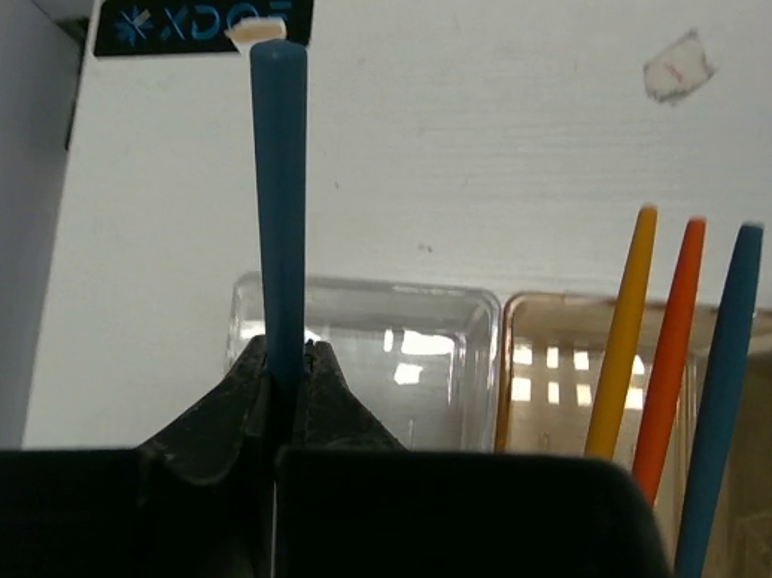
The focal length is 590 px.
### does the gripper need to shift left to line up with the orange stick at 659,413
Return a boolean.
false

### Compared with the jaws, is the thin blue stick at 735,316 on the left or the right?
I'd say right.

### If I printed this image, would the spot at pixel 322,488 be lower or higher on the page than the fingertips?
The spot at pixel 322,488 is lower in the image.

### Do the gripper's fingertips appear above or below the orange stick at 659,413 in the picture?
In the picture, the gripper's fingertips are above the orange stick at 659,413.

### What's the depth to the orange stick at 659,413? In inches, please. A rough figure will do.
The orange stick at 659,413 sits about 6 in away.

